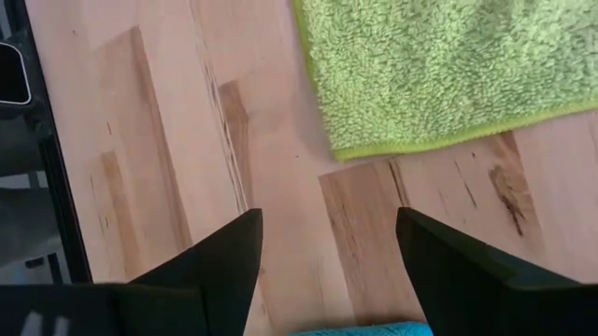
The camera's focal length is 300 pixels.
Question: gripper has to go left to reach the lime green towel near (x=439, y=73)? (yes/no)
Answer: No.

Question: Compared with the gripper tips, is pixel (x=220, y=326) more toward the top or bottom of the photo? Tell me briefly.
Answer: Pixel (x=220, y=326) is nearer the bottom of the photo than the gripper tips.

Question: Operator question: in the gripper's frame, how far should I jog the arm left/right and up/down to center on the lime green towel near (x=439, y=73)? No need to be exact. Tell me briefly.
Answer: It's 0.05 m to the right and 0.05 m up.

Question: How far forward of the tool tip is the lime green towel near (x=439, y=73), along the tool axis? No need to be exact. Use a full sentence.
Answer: Projected onto the approach axis, the distance from the fingertips to the lime green towel near (x=439, y=73) comes to 0.04 m.

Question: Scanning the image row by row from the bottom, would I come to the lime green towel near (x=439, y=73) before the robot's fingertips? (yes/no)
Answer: No.

